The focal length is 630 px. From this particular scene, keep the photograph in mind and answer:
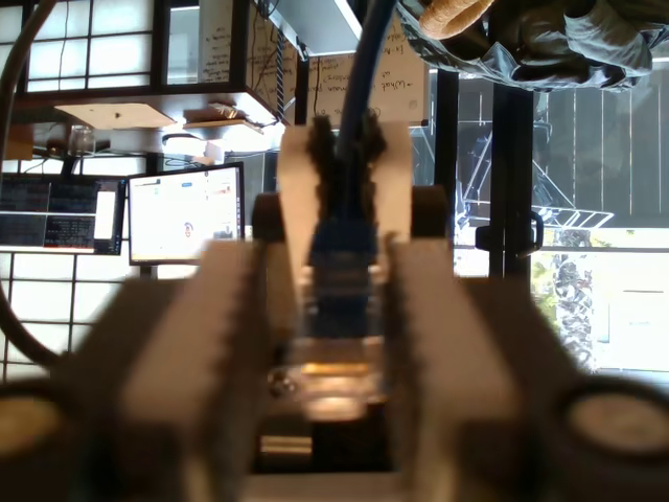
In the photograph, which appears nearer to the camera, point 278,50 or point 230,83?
point 230,83

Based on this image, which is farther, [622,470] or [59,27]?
[59,27]

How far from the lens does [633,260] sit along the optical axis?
3.038 meters

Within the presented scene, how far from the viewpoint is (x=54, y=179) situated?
2.314 metres

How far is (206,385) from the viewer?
0.078 m

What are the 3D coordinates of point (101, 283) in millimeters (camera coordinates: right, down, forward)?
(-899, 112, 2501)

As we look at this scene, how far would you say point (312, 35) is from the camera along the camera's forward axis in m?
1.875

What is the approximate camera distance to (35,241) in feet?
7.629

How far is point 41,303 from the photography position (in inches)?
101.01

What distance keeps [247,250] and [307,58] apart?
199.9 cm

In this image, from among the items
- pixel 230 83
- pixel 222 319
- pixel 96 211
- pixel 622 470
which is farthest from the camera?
pixel 96 211

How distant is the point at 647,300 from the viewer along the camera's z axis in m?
3.051

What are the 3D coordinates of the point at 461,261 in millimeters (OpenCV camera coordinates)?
(587, 31, 2883)

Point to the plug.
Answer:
(337, 345)

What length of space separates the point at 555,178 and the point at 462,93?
0.572 metres

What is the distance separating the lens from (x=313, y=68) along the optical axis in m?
2.409

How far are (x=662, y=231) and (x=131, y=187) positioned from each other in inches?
93.12

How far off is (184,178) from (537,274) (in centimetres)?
186.4
